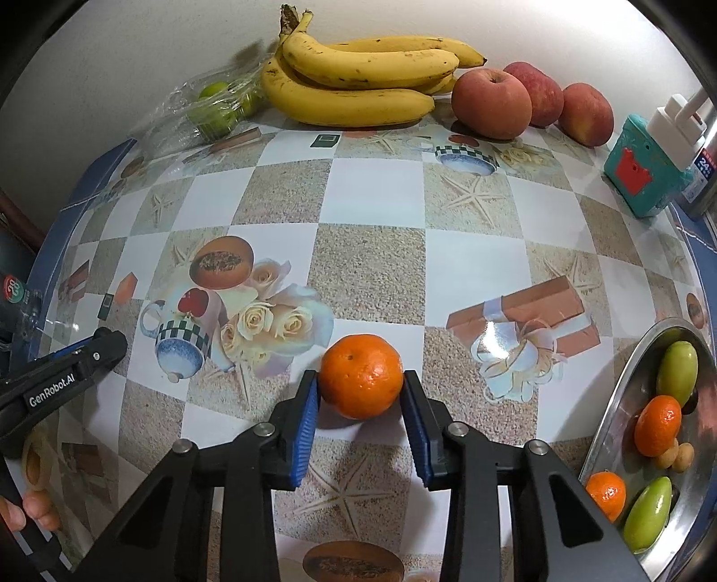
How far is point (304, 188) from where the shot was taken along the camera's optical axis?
17.9 cm

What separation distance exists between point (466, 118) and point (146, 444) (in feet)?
1.138

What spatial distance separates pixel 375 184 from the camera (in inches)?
6.85

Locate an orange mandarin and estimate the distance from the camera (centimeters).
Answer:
(361, 372), 10.3 centimeters

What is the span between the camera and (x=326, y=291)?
0.496 ft

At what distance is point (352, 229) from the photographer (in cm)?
16.3

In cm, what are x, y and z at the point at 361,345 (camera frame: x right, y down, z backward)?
(0.2, 1.5, -10.9)

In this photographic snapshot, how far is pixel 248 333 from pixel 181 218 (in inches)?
5.11

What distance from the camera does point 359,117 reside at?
7.44 inches

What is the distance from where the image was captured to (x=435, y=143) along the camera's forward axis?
7.38 inches

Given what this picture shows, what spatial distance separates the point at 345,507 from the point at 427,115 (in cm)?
30.7

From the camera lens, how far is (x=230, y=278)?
6.33 inches

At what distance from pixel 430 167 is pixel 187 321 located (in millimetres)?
199

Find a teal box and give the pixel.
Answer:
[641,166]

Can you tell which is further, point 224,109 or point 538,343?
point 224,109

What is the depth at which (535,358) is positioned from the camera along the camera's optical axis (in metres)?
0.125

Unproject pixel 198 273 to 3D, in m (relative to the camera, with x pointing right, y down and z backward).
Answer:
(-0.109, -0.024, -0.166)

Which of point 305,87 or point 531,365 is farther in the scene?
point 305,87

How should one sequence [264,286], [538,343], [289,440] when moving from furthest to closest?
[264,286], [538,343], [289,440]
